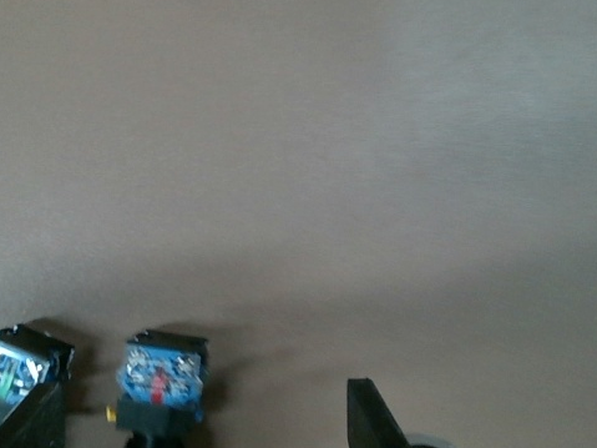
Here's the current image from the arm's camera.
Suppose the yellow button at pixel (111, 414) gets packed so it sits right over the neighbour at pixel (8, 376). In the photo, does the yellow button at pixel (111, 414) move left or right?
left
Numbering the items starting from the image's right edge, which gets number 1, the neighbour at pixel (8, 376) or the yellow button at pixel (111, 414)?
the yellow button
